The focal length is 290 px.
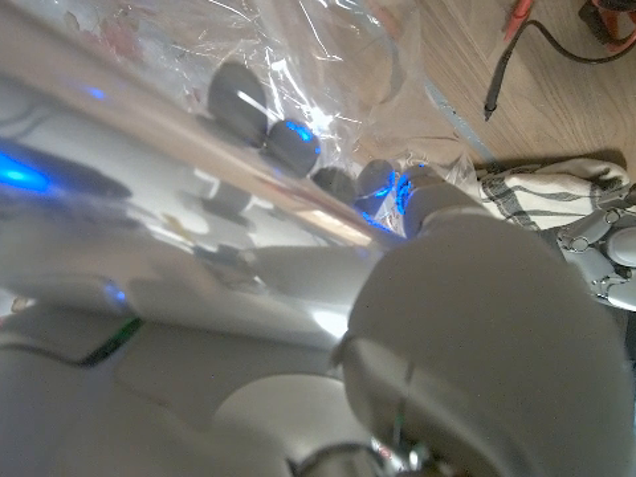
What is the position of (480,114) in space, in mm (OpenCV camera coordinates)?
(249, -178, 501)

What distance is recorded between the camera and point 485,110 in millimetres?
484

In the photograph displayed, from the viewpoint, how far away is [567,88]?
0.420 meters

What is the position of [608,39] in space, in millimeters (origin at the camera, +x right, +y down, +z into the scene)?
(248, -159, 293)

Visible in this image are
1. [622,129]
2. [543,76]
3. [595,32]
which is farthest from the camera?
[622,129]

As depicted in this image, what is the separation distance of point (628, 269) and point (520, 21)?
245 mm

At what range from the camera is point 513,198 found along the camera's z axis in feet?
2.326

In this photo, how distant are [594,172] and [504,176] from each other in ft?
0.421

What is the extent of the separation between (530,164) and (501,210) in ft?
0.496

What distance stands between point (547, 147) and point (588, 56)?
0.232 metres

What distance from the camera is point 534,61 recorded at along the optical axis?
0.386 m

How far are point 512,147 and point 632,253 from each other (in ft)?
1.140

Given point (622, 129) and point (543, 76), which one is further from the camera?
point (622, 129)

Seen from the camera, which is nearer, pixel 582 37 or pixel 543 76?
pixel 582 37

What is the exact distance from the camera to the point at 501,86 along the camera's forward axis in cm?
43.6

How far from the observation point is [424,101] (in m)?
0.493

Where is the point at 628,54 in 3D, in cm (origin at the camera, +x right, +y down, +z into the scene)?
(32.5, -17.9, 36.1)

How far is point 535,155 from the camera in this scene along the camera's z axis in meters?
0.603

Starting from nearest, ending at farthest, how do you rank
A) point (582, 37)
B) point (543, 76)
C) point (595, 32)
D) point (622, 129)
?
point (595, 32), point (582, 37), point (543, 76), point (622, 129)

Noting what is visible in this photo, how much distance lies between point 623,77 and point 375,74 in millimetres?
276

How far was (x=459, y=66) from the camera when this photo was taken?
0.412 metres

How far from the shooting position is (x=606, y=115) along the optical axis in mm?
458
